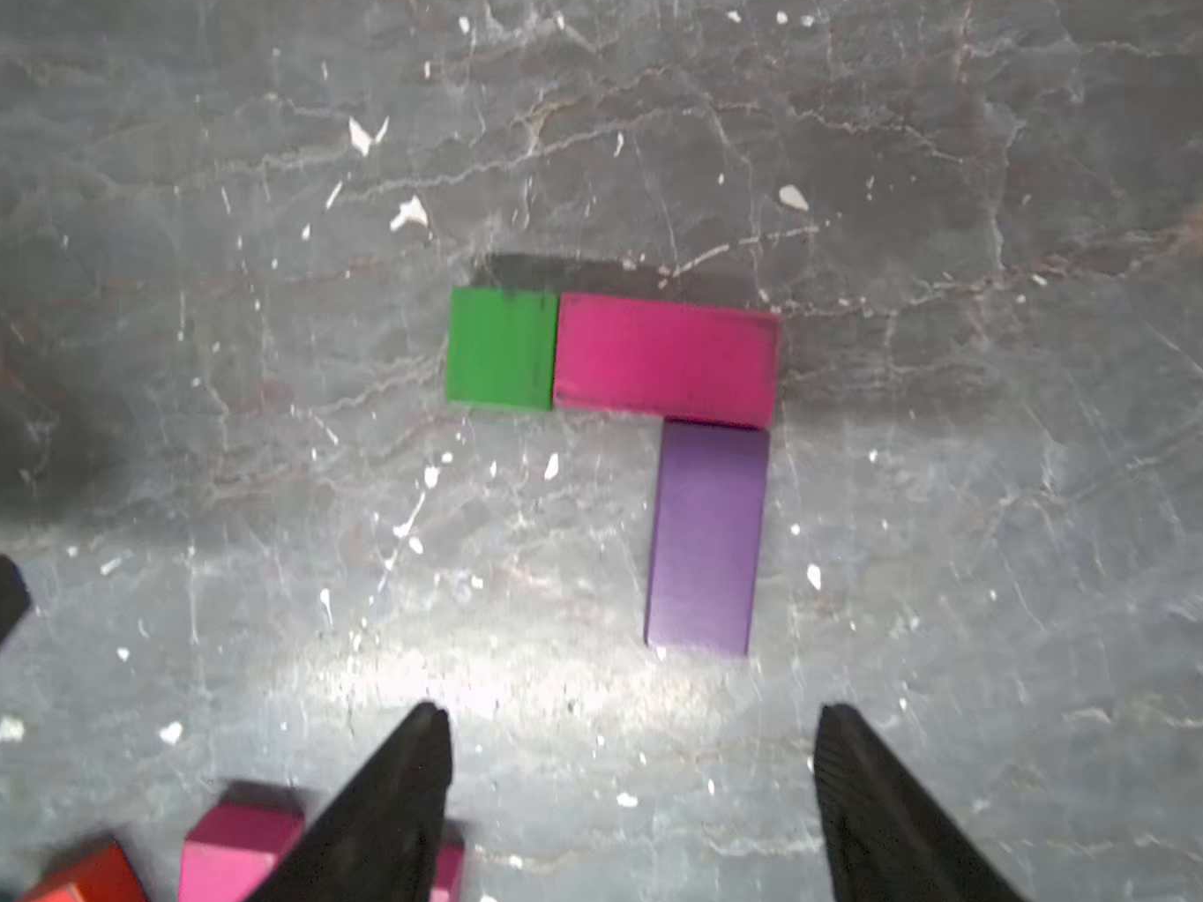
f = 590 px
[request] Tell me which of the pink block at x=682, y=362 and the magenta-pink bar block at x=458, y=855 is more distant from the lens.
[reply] the magenta-pink bar block
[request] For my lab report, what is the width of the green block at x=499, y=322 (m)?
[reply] 0.028 meters
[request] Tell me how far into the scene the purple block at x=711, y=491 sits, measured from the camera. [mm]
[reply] 162 millimeters
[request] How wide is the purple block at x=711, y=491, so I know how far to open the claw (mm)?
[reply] 29 millimeters
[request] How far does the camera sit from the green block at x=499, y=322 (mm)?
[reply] 159 millimeters
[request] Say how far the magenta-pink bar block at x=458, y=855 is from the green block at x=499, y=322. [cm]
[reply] 15.5 centimeters
